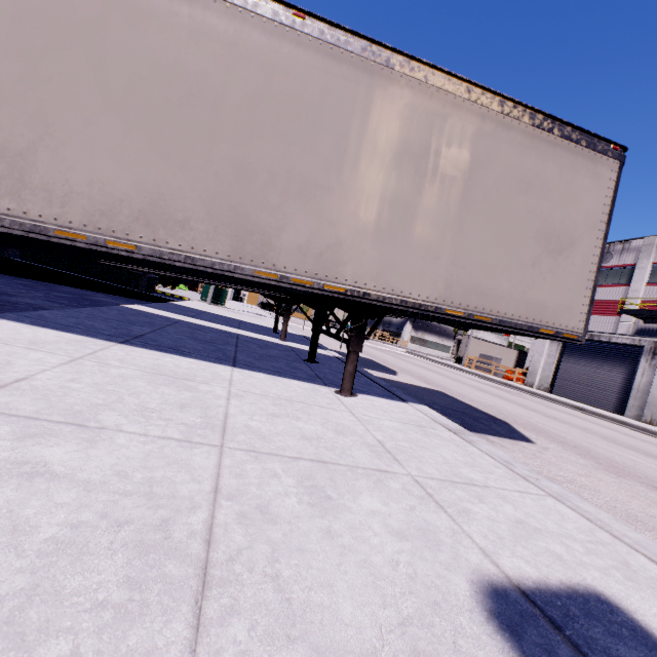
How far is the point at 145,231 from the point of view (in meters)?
3.25

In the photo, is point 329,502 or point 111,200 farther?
point 111,200

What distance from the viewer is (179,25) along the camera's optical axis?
3168 millimetres

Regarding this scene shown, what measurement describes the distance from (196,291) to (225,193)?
158 feet

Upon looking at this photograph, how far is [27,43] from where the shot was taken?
2.89 metres

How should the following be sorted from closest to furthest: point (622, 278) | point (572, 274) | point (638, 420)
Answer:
point (572, 274)
point (638, 420)
point (622, 278)

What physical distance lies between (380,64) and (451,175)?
146 centimetres

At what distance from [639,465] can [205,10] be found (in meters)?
9.85

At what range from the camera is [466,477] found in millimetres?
2445

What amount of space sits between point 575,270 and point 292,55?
4.55 meters

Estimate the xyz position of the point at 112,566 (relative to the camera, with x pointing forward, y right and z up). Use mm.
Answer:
(956, -629, -691)

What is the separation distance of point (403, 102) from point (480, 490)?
404 cm

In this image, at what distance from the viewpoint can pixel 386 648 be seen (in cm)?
93

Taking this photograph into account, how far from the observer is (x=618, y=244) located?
30141 mm

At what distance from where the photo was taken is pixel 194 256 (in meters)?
3.36

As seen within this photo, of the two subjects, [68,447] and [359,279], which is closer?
[68,447]

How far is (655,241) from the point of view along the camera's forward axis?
89.3 ft

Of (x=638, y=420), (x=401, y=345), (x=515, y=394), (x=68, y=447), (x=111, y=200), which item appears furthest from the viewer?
(x=401, y=345)

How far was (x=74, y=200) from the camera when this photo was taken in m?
3.08

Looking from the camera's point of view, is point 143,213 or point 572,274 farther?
point 572,274

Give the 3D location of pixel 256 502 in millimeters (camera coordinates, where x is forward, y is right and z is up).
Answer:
(1445, -318, -766)

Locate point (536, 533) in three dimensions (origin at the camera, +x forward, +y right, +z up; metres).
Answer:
(1.87, 1.19, -1.17)

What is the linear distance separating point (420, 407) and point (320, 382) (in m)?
1.46
